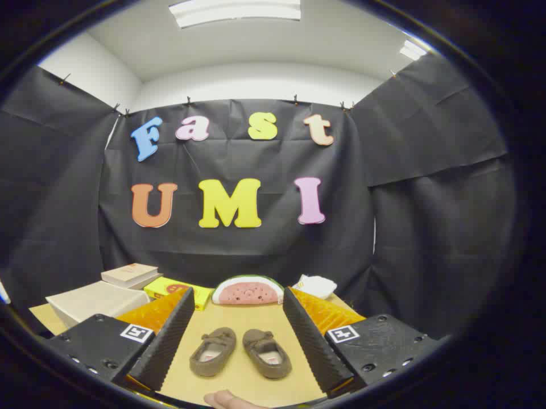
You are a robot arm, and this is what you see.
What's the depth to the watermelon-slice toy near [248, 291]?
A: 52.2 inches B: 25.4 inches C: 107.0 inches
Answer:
B
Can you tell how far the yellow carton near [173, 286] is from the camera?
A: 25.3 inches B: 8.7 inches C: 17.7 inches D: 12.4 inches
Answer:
A
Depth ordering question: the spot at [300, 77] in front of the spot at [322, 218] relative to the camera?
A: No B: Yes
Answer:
A
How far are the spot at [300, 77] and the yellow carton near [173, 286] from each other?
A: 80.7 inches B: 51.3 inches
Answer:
A
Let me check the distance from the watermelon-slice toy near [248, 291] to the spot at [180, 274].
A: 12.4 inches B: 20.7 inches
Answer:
B
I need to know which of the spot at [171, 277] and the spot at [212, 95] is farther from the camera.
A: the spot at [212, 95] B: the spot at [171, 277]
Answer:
A
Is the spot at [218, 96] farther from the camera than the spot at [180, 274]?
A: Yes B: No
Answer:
A
